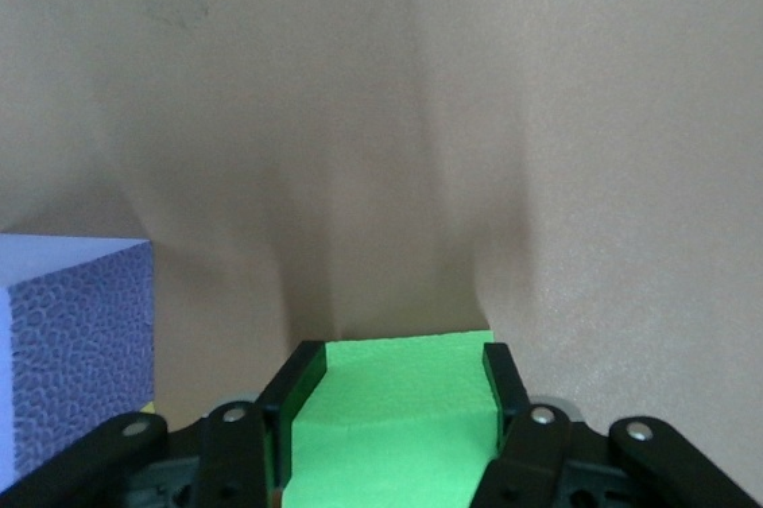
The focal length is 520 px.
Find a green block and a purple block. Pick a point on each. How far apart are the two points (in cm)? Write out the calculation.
Green block: at (397, 427), depth ~ 12.6 cm
Purple block: at (76, 295), depth ~ 15.2 cm
Gap in the image plane ~ 10.0 cm
Depth gap = 15.2 - 12.6 = 2.6 cm
Total distance = sqrt(gap in the image plane**2 + depth gap**2) = sqrt(10.0**2 + 2.6**2) = 10.3 cm
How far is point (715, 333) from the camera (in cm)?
18.1
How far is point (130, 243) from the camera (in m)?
0.182
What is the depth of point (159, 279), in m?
0.189
